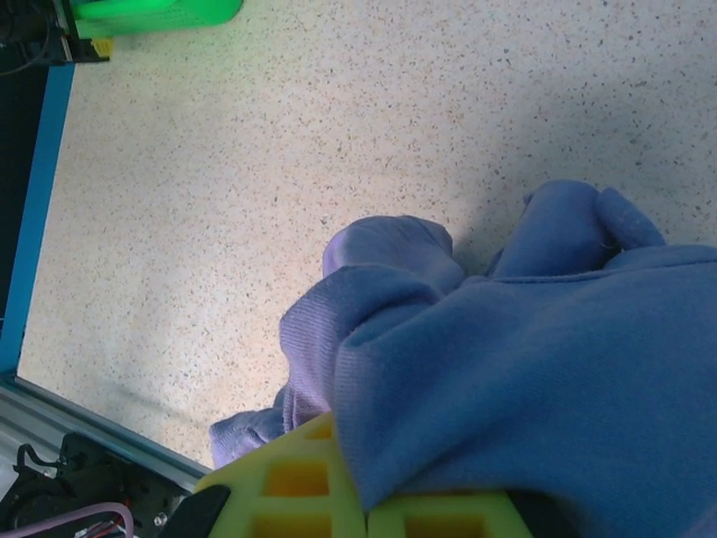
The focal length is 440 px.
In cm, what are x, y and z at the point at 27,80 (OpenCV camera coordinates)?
(-49.4, -28.7, 64.5)

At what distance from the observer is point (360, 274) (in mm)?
89

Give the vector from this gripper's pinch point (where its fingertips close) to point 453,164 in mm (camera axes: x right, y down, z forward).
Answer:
(80, -130, 290)

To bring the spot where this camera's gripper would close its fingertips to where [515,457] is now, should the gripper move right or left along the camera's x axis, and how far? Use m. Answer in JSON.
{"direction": "right", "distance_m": 0.022}

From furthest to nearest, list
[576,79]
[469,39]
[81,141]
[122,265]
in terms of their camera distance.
[81,141] > [122,265] > [469,39] > [576,79]

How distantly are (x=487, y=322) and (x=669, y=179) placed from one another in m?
0.321

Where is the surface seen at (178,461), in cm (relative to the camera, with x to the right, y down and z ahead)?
(-20.3, 21.0, 48.6)

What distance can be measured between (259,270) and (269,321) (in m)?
0.054

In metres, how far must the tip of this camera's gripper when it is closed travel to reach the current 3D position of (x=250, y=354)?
0.385

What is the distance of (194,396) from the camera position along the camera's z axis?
1.587 feet

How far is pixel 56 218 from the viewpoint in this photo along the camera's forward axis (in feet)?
2.015

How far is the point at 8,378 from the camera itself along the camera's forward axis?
2.119 ft

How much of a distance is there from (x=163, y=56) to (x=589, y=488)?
2.095 feet

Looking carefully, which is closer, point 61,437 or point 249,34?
point 249,34

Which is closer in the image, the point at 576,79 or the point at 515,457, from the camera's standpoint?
the point at 515,457

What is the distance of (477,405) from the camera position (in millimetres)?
66

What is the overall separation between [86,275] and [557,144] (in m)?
0.578

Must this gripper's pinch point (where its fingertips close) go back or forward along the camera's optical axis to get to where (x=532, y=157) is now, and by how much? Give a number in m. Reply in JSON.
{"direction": "forward", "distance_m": 0.263}

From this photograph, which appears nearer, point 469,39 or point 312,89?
point 469,39

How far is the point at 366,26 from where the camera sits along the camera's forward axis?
43.0 centimetres

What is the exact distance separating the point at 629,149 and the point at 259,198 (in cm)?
34.1

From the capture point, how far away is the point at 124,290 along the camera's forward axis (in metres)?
0.543

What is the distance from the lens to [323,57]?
44.8cm

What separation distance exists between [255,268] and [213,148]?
155 mm

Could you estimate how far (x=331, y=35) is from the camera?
1.464ft

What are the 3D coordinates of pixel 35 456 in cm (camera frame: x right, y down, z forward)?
(-41.0, 23.1, 54.8)

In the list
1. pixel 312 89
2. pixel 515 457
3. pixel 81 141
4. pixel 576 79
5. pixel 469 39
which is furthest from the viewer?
pixel 81 141
